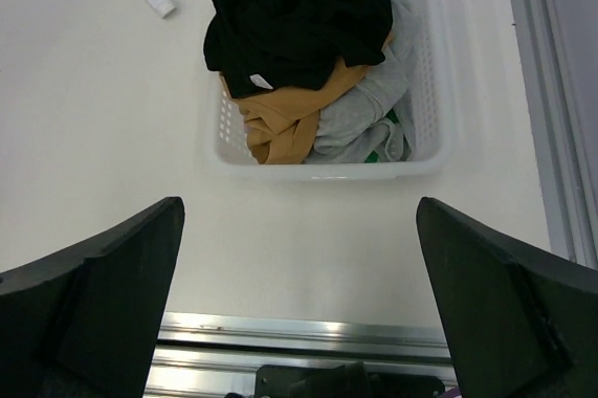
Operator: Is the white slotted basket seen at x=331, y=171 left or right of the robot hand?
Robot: Right
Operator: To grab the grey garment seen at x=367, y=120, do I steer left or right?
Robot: Right
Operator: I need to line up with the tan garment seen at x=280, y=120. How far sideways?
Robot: 22 millimetres to the left
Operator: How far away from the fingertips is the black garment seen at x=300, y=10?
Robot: 320 millimetres
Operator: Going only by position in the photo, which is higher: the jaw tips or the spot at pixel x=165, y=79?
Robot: The spot at pixel x=165, y=79
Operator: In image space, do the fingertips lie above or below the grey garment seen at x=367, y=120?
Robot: Below
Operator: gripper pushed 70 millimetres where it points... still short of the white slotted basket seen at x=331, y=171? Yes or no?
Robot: Yes
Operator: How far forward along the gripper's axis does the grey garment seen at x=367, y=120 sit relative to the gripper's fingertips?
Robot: 241 millimetres
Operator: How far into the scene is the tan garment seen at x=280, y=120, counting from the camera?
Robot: 435 millimetres
